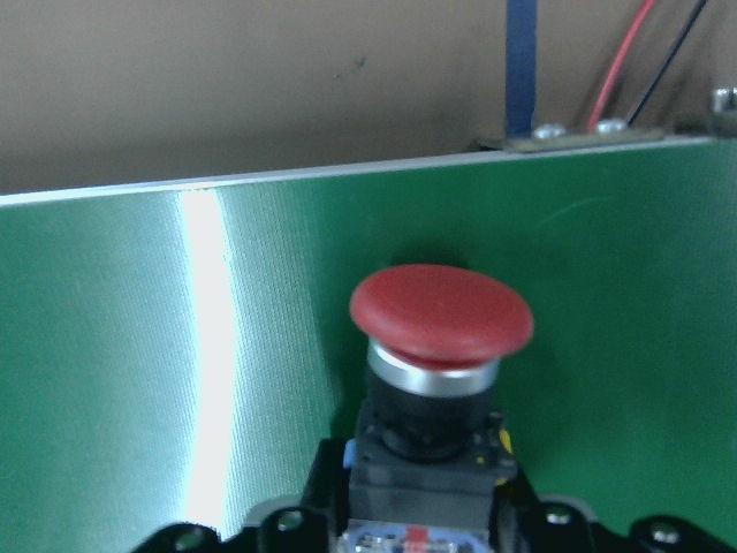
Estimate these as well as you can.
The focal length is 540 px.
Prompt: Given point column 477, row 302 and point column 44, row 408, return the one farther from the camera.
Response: point column 44, row 408

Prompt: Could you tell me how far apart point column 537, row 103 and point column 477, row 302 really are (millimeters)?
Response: ~104 mm

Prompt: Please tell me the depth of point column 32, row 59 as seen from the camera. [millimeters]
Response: ~208 mm

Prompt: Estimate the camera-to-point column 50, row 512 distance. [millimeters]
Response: ~176 mm

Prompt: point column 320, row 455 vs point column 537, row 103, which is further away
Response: point column 537, row 103

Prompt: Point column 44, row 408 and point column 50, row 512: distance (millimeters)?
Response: ~38 mm

